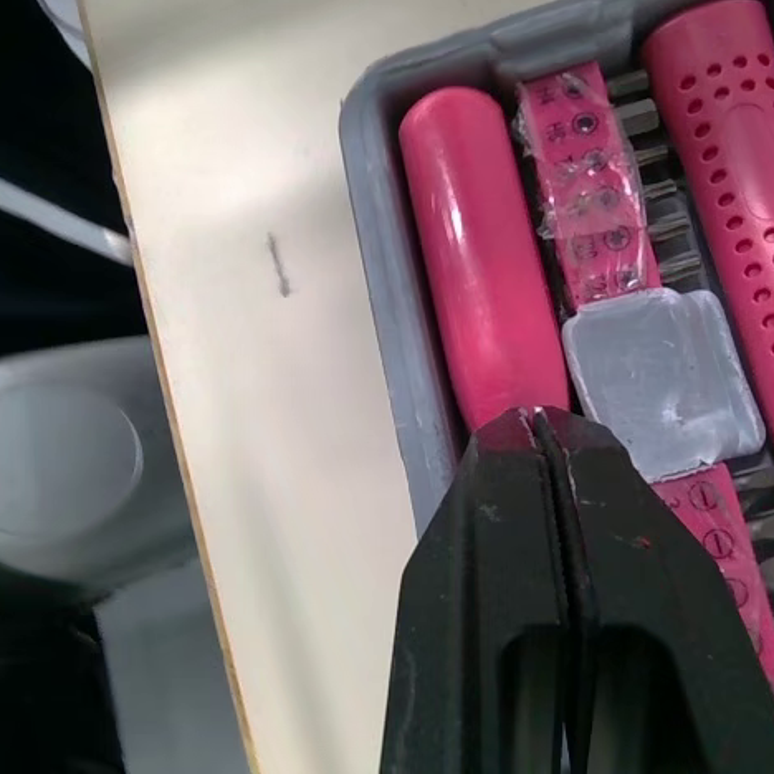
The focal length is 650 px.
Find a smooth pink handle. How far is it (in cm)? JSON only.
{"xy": [472, 262], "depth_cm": 11.4}
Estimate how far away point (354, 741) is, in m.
0.127
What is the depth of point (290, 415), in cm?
13.9
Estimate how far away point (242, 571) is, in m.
0.136
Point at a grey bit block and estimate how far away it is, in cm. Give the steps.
Location: (660, 382)
Edges: (631, 295), (691, 471)
Size in the image = sqrt((691 - 631)^2 + (471 - 295)^2) = 186 px
True size: about 3.1 cm
Distance from the camera = focal length * true size / size in the image = 650 * 3.1 / 186 = 10.8 cm
